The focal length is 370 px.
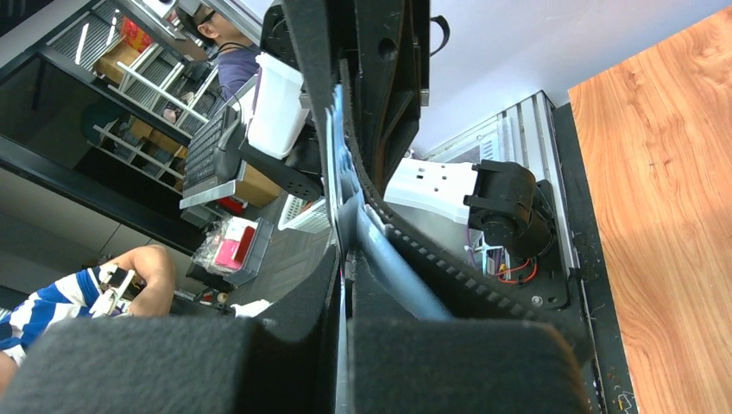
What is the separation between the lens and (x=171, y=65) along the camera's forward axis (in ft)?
13.372

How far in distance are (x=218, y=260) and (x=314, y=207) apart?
286.7 centimetres

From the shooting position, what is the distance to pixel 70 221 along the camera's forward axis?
3.485 metres

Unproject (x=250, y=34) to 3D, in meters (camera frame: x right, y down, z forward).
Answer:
(-0.194, -0.296, 0.639)

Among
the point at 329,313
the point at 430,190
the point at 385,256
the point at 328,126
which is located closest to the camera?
the point at 329,313

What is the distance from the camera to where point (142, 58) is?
12.490 feet

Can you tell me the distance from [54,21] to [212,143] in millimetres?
4143

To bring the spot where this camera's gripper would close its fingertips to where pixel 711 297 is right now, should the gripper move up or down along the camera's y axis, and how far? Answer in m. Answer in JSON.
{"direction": "down", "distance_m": 0.067}

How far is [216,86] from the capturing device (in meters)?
4.206

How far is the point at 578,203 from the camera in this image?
1.699ft

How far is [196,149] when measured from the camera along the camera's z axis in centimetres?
79.4

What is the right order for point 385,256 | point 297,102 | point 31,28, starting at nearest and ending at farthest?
point 385,256 → point 297,102 → point 31,28

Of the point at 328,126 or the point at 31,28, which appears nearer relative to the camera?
the point at 328,126

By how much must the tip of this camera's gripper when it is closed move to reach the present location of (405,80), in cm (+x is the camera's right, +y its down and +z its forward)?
(2.8, -8.4, 4.2)

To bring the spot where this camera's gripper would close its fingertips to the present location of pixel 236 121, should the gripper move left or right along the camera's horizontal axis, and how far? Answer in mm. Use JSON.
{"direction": "left", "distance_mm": 194}

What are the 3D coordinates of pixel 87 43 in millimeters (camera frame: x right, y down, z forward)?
(-2759, -1620, 3687)

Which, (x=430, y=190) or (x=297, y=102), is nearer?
(x=297, y=102)

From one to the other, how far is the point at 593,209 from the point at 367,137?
0.448 m

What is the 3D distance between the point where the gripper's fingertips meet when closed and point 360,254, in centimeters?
2.9

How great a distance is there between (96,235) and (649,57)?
14.245ft

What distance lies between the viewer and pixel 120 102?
3828 millimetres

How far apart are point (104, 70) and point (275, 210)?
7.239ft

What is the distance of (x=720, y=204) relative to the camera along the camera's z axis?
0.378 m

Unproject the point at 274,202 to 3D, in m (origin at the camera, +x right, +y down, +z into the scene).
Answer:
(-0.967, -0.029, 4.097)

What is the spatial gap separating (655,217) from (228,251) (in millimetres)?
3512

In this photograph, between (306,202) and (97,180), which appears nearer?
(306,202)

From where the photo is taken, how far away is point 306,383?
55 mm
